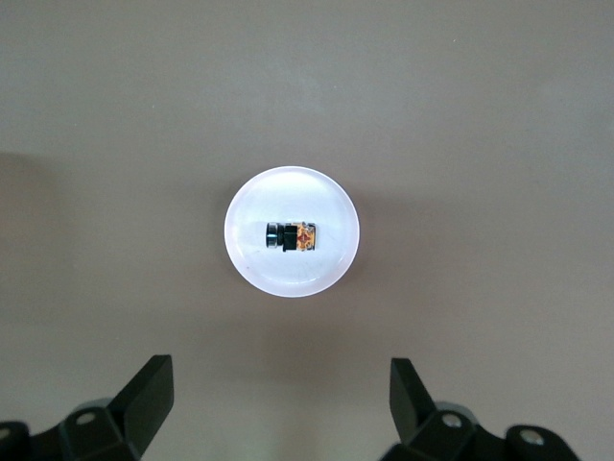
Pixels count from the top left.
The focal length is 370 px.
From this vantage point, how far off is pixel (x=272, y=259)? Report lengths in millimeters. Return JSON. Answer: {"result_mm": 531}
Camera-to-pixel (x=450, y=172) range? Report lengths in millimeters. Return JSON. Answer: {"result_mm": 503}
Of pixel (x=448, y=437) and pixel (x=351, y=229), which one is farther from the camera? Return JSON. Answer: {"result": "pixel (x=351, y=229)"}
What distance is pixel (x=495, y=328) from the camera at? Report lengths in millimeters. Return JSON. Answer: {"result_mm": 554}
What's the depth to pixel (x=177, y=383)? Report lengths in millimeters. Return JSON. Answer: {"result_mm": 580}
